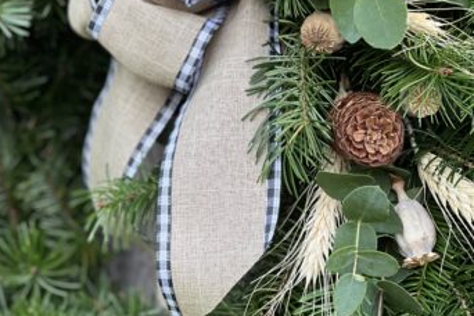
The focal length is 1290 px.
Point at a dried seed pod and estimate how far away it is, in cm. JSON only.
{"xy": [413, 229], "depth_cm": 64.8}
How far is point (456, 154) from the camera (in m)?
0.666
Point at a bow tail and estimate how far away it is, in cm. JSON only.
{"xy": [215, 175], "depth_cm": 67.4}
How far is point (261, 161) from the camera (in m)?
0.666
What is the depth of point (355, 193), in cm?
63.1
